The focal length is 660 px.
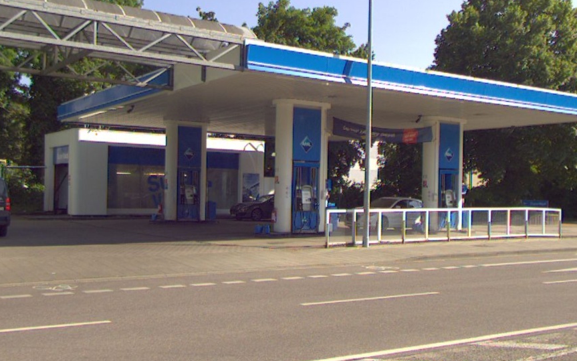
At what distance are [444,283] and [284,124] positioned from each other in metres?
12.8

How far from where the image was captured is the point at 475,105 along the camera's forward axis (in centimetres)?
2687

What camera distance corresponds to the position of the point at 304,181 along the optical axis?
24.1 meters

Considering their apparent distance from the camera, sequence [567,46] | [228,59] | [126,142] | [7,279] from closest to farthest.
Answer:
[7,279]
[228,59]
[126,142]
[567,46]

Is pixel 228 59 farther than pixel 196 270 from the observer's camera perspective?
Yes

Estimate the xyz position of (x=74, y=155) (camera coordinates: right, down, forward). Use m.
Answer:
(-11.13, -1.25, 33.22)

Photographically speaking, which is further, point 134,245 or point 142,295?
point 134,245

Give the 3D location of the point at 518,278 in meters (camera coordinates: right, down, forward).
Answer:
(4.19, 1.74, 12.59)

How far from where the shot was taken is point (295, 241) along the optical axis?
19393 mm

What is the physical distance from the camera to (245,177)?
3961 centimetres

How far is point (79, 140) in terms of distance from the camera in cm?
3333

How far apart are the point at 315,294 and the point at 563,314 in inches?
131

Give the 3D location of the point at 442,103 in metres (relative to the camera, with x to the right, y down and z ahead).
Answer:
(5.86, -2.85, 26.22)

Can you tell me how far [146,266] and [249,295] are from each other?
4.46m

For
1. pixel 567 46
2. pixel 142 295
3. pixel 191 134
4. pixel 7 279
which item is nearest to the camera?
pixel 142 295

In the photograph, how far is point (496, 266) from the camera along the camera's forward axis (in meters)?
15.0

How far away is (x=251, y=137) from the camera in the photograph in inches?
1568

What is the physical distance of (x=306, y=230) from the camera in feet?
78.1

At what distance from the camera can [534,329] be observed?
25.0 ft

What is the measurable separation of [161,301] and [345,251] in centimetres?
934

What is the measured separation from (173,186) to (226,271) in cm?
1809

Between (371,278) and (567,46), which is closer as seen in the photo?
(371,278)

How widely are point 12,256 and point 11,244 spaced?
2.23 meters
